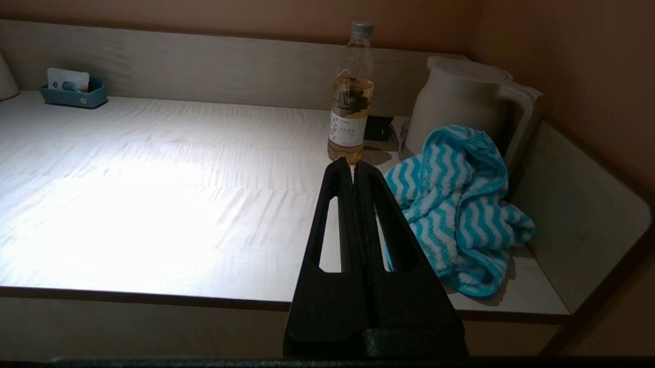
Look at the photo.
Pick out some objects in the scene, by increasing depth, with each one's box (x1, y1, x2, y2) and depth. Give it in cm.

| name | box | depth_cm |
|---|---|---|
| blue striped towel | [386, 125, 536, 297] | 41.3 |
| beige electric kettle | [402, 56, 541, 167] | 46.9 |
| plastic bottle | [328, 21, 374, 165] | 53.3 |
| white packet | [47, 68, 90, 93] | 71.1 |
| blue tray | [39, 76, 108, 109] | 71.7 |

